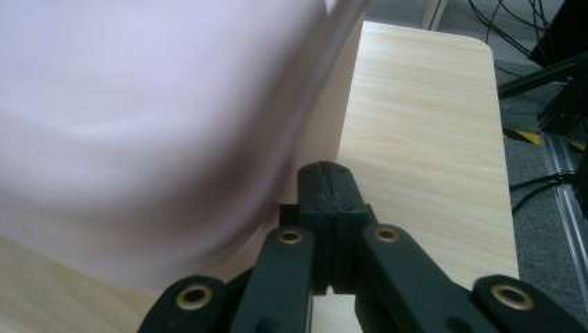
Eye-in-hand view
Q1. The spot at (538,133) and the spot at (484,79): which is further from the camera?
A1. The spot at (538,133) sits farther back.

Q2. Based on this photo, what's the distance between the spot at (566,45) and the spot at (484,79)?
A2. 101.5 cm

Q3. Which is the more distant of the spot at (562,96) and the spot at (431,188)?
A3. The spot at (562,96) is further away.

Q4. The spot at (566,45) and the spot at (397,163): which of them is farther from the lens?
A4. The farther one is the spot at (566,45).

